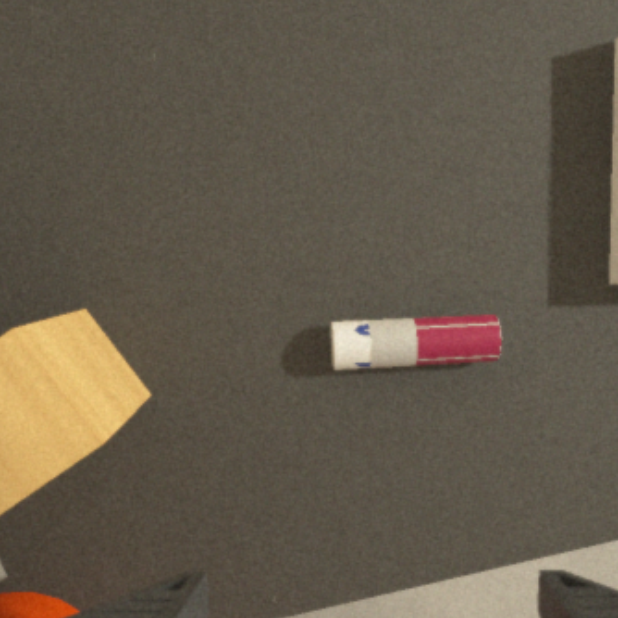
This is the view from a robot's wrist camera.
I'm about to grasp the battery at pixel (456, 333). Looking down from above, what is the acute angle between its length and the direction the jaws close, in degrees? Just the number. 2
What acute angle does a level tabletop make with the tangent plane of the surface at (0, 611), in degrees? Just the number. 90
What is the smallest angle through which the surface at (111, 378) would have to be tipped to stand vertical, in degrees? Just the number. 0
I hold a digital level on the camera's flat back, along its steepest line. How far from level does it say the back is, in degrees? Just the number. 4
